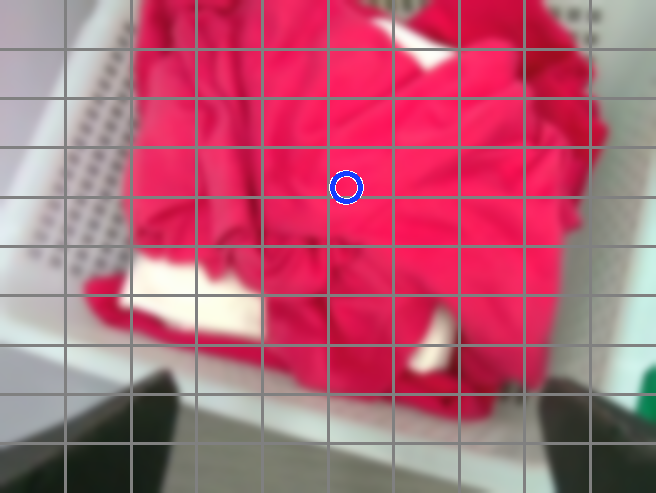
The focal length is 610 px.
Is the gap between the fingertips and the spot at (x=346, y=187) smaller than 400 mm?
yes
